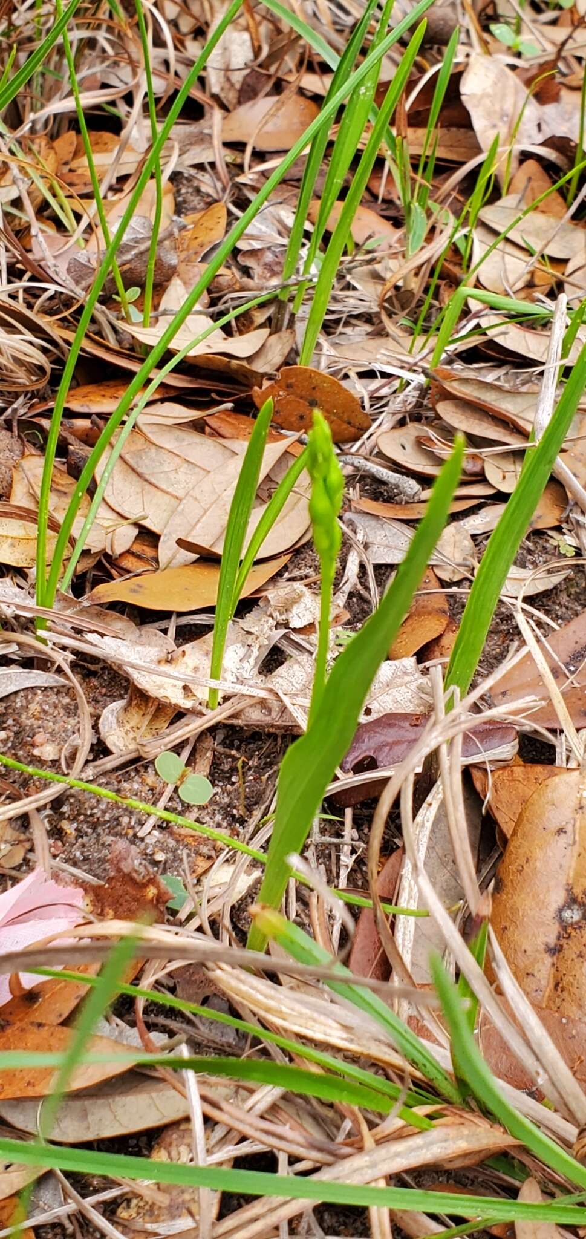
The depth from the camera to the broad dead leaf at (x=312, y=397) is 0.385 metres.
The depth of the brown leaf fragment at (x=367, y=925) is 0.287 metres.
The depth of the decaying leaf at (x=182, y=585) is 0.344 metres.
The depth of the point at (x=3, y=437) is 0.368 metres.
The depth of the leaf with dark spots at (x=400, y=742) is 0.311 metres.
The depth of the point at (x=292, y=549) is 0.358 metres.
